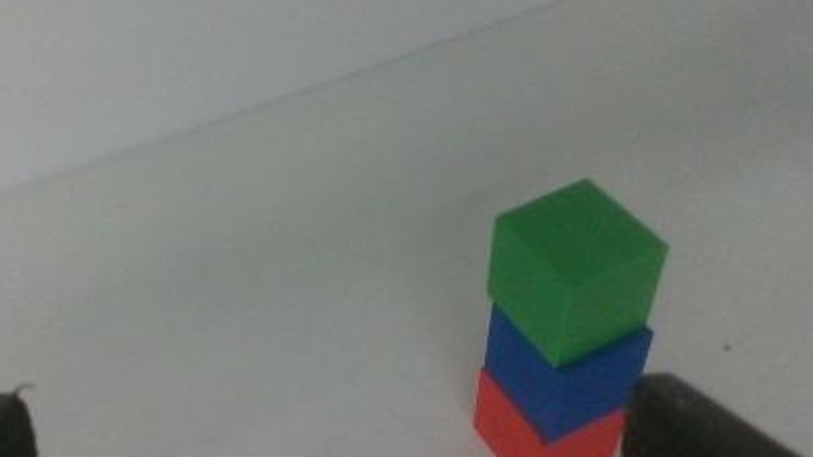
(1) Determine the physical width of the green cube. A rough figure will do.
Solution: Something like 7 cm.
